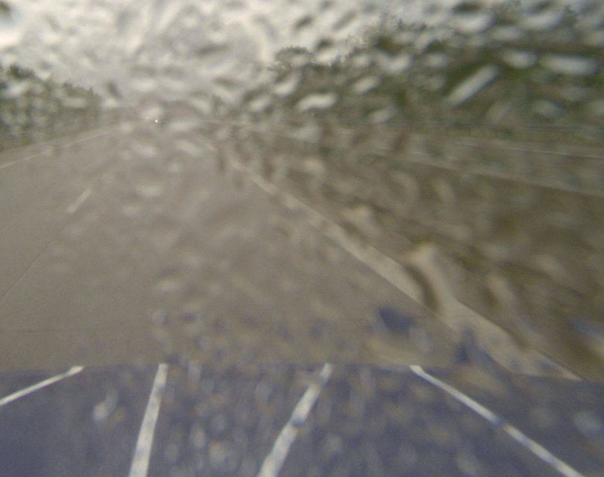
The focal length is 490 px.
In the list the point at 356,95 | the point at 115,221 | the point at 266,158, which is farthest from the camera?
the point at 356,95

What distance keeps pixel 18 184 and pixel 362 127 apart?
109 feet

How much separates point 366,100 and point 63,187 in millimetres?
39045

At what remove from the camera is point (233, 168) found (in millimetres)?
14009

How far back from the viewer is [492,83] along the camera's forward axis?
32.5 meters

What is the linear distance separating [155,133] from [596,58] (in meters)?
26.5

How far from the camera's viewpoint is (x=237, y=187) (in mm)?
10709

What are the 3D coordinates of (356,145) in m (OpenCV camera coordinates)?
(2.38, -4.40, 24.33)

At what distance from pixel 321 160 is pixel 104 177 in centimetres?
560

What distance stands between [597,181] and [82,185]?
11578 mm

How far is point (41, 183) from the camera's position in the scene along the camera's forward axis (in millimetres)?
10898

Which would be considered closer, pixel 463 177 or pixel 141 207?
pixel 141 207

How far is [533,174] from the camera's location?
14328 mm

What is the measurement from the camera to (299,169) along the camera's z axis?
1205 cm

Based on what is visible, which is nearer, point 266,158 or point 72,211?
point 72,211

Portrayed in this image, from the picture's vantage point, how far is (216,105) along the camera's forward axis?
377 cm

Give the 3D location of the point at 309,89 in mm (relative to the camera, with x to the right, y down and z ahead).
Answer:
(799, -18200, 61470)

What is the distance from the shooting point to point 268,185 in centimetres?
1099

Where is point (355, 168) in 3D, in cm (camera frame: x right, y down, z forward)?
(83, -120, 893)

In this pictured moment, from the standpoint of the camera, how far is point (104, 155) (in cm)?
1798

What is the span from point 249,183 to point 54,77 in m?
39.3

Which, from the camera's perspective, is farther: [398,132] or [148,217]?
[398,132]

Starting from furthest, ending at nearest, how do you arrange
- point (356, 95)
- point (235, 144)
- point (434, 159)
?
point (356, 95) > point (235, 144) > point (434, 159)
